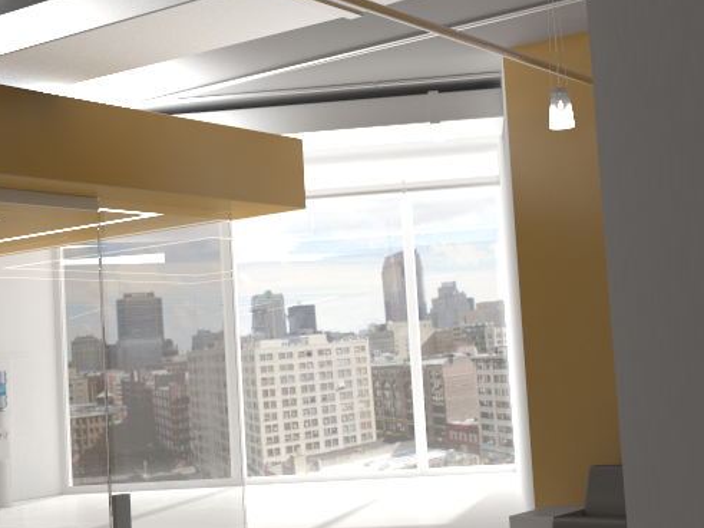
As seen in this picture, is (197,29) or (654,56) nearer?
(654,56)

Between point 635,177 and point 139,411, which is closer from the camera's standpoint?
point 635,177

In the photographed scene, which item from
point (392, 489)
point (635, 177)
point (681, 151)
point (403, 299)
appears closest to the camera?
point (681, 151)

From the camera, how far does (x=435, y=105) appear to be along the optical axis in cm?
1283

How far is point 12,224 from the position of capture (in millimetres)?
10250

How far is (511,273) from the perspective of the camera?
14132 millimetres

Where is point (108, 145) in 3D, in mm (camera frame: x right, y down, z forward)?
(-2020, -980, 10505)

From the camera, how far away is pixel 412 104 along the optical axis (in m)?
12.9

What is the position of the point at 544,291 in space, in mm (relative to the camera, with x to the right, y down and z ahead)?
(1707, 248, 11322)

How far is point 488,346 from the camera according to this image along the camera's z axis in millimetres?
19474

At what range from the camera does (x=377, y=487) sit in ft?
59.4

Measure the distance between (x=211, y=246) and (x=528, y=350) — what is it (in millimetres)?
3166

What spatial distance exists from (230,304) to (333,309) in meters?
7.54

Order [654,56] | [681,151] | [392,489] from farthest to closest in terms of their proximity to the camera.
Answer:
[392,489] → [654,56] → [681,151]

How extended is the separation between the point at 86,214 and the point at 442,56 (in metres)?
3.56

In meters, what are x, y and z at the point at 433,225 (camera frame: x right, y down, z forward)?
(1.26, -0.59, 19.70)

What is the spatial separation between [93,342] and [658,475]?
8.68m

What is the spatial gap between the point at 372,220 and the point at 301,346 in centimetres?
225

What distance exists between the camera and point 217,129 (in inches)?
458

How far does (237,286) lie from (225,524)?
8317 mm

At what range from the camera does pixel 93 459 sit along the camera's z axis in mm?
10712

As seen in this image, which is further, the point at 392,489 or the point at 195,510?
the point at 392,489

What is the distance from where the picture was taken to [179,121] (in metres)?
11.2
